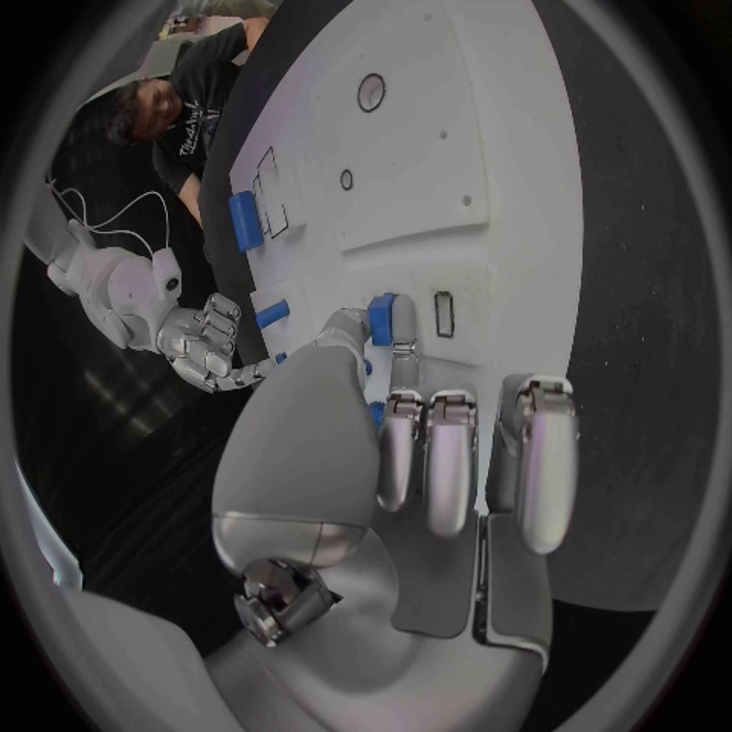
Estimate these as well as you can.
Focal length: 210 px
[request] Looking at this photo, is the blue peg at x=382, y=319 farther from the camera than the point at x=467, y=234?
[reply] Yep
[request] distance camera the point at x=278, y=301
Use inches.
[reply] 9.2
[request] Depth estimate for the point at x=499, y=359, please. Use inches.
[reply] 4.5
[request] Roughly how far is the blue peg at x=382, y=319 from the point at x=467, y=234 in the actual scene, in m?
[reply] 0.066
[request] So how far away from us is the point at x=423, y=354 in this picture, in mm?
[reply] 142
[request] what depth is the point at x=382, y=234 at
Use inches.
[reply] 4.8
